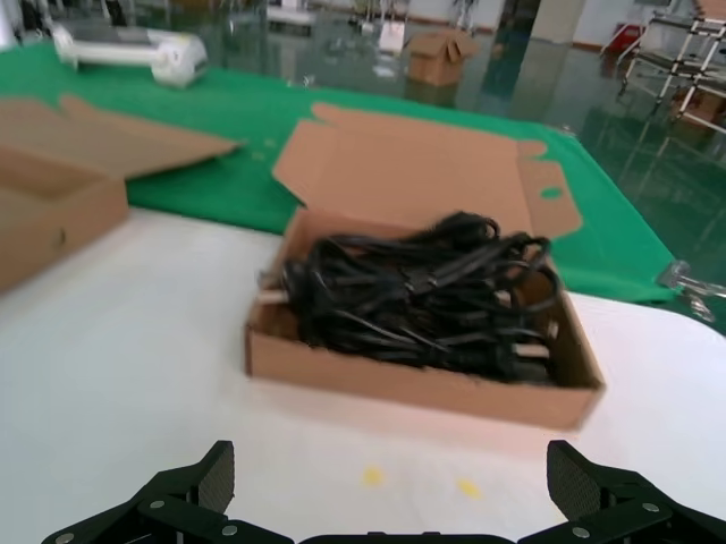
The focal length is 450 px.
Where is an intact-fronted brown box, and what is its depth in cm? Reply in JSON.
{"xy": [439, 51], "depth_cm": 311.2}
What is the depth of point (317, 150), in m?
0.495
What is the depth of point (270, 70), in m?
3.244
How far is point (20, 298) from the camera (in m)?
0.356
